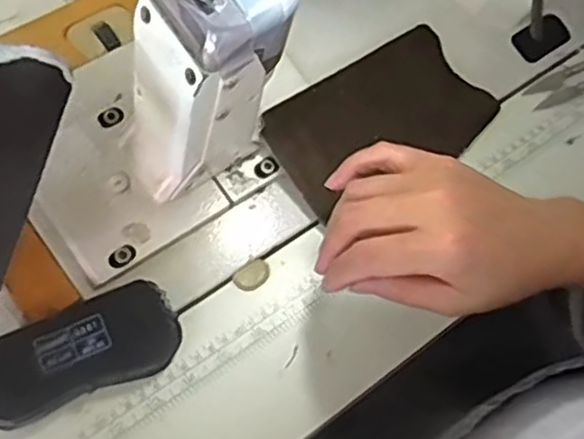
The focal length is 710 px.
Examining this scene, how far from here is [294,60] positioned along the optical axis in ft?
1.688

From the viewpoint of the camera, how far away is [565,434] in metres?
0.316

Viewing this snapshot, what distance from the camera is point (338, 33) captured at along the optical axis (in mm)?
532

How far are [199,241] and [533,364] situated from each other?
0.975 ft

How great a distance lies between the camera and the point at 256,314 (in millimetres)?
456

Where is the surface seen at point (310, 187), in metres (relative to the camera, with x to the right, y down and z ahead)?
(0.013, -0.021, 0.472)

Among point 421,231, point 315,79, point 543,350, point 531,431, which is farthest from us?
point 543,350

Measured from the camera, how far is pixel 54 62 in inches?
14.48

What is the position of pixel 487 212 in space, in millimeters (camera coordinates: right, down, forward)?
(103, -4, 370)

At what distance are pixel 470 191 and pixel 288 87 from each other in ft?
0.600

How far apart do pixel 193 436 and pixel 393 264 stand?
165 mm

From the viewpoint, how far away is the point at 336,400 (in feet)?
1.440

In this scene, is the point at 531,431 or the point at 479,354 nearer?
the point at 531,431

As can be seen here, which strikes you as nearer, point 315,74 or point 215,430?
point 215,430

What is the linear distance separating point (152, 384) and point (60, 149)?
16.0 cm

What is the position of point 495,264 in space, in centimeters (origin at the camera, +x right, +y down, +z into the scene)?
(10.2, 2.2, 35.5)

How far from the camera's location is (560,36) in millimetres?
575

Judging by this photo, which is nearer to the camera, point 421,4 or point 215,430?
point 215,430

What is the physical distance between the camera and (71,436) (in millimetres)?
415

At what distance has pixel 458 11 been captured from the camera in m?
0.560

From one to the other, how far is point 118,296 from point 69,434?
0.085 m

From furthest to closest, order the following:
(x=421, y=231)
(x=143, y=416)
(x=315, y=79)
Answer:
(x=315, y=79) → (x=143, y=416) → (x=421, y=231)

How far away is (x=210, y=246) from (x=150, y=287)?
53 millimetres
